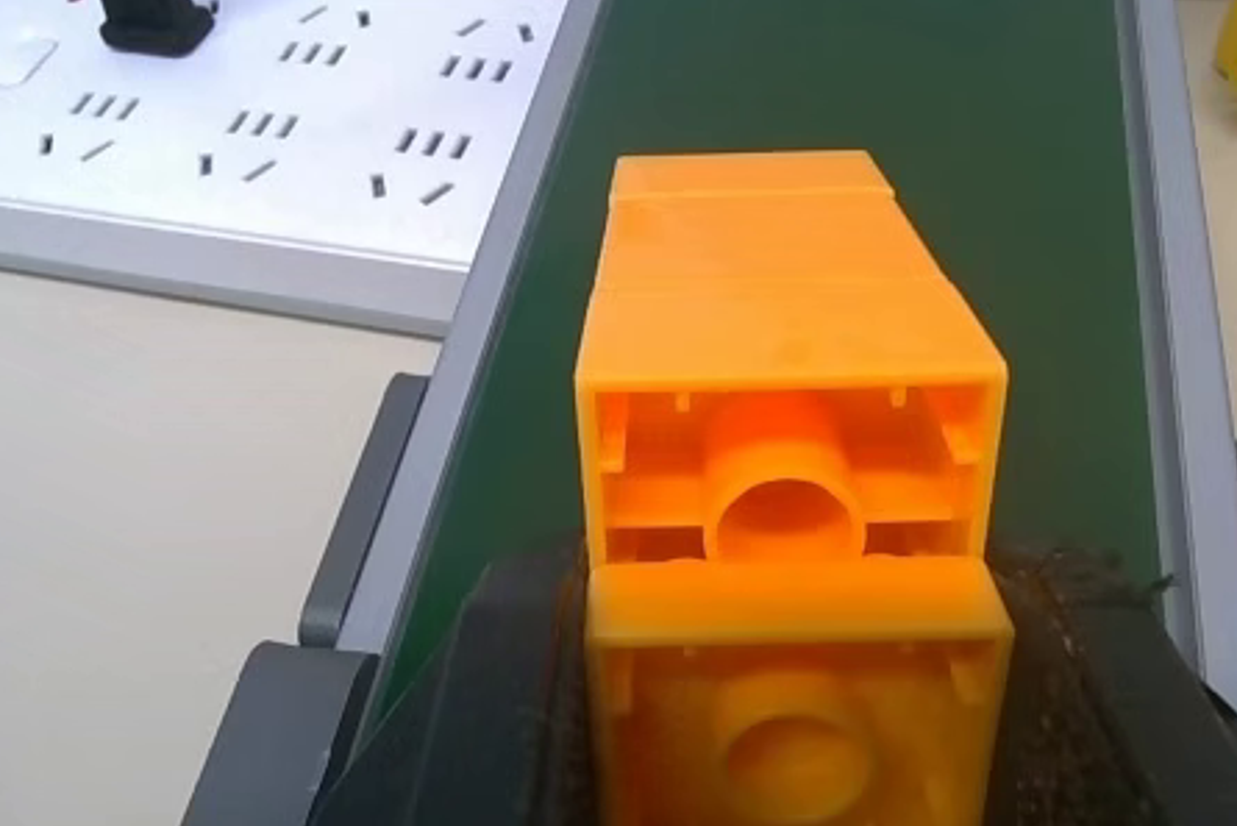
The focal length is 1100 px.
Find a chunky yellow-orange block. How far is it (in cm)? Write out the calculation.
Position in the image: (790, 387)
Opposite edges: (591, 540), (982, 532)
Span in the image = √((982 − 591)² + (540 − 532)²) = 391 px
Real span ≈ 3.2 cm
Depth = focal length × real span / span in the image = 1100 × 3.2 / 391 = 9.0 cm
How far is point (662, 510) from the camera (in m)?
0.09
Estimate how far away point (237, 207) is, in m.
0.24
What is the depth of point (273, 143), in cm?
24.7
